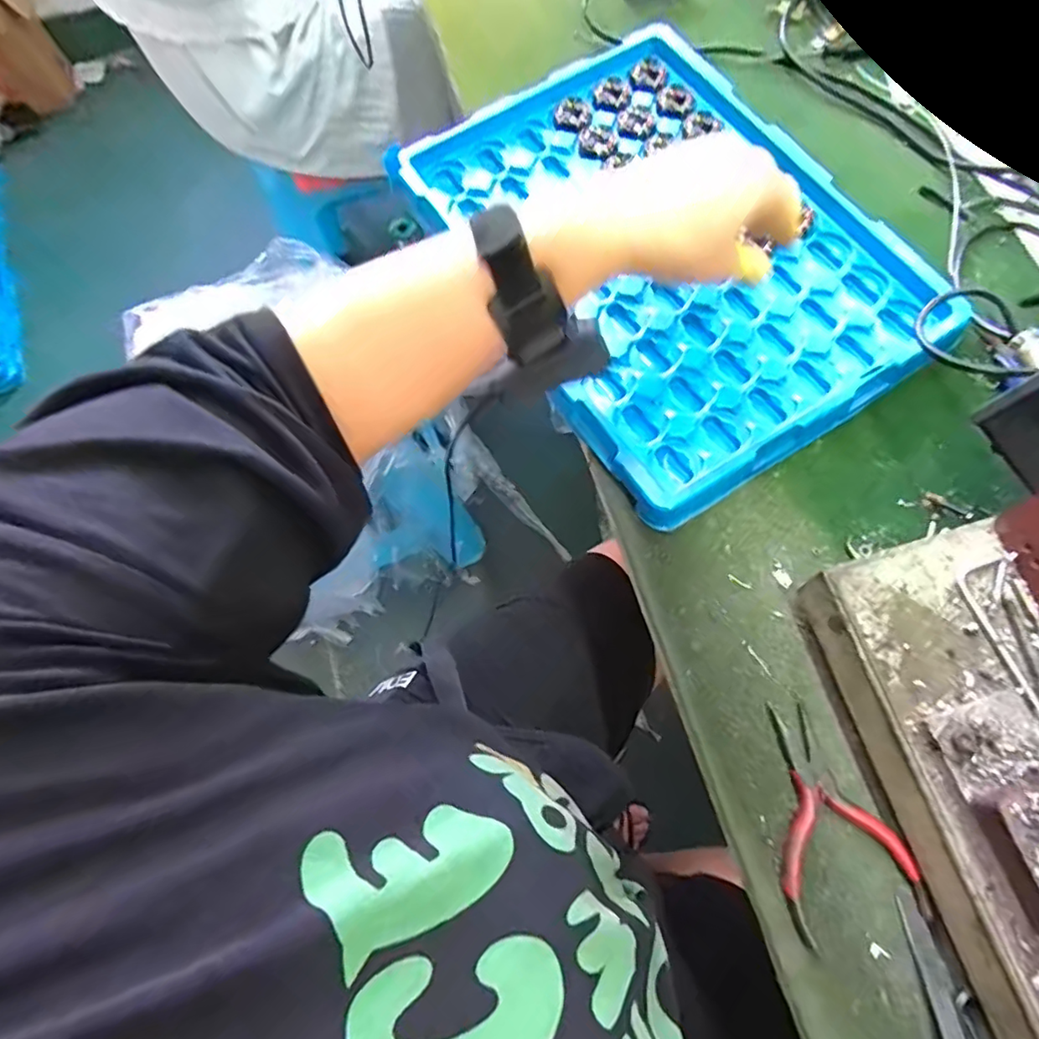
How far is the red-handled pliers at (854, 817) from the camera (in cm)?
31.4
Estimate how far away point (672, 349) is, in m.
0.41
